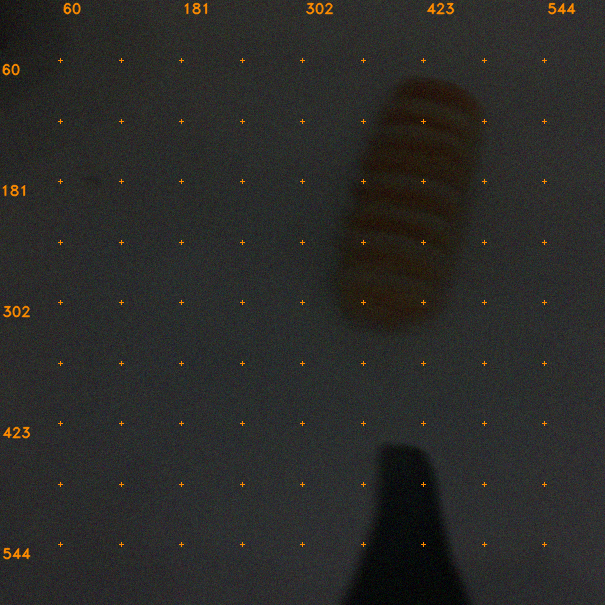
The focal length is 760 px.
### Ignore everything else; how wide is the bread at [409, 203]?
0.063 metres

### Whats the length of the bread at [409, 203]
0.144 metres

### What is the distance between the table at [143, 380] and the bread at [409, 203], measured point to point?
0.175 metres

